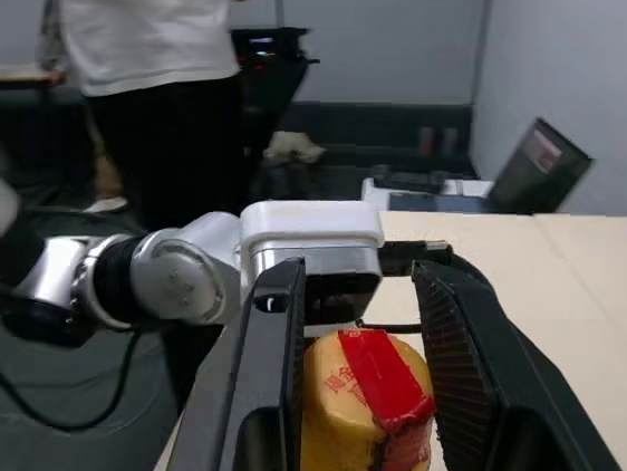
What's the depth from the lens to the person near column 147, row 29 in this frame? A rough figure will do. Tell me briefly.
That's 88cm.
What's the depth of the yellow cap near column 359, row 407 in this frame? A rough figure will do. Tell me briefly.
That's 9cm.
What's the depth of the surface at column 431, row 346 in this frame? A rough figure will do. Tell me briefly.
That's 9cm.
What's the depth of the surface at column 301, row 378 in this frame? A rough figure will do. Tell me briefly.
That's 8cm.
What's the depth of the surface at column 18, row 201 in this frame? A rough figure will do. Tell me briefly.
That's 27cm.
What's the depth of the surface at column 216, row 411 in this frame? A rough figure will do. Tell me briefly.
That's 6cm.
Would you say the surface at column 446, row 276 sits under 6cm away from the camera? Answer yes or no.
No.
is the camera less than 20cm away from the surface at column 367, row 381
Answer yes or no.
Yes.
